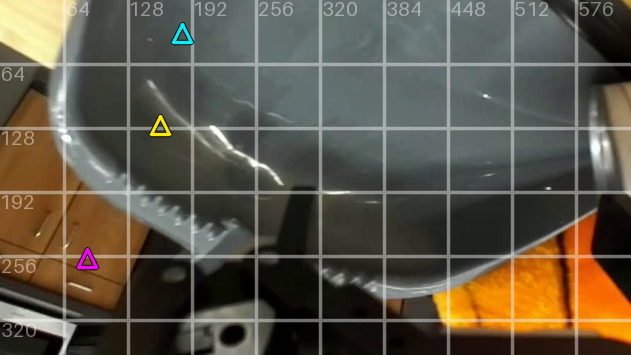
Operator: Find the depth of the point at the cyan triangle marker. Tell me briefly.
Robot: Depth: 0.233 m.
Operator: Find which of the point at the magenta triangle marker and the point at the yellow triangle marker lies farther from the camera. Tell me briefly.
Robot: The point at the magenta triangle marker is more distant.
